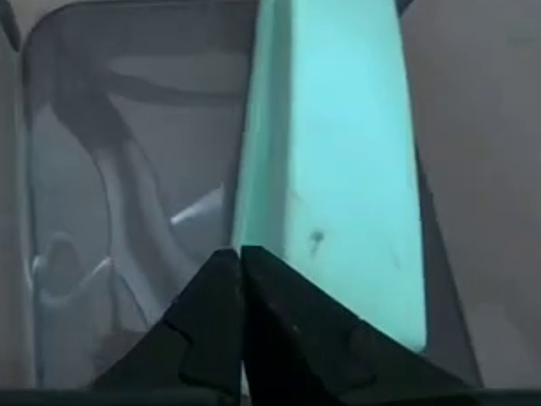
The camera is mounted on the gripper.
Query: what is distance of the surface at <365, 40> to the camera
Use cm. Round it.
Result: 14 centimetres
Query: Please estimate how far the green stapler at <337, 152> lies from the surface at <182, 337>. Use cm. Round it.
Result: 6 centimetres
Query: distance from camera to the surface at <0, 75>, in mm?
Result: 166 millimetres
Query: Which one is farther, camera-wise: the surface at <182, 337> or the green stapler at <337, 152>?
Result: the green stapler at <337, 152>
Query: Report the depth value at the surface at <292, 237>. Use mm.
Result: 112 millimetres
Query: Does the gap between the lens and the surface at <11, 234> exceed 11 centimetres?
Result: yep
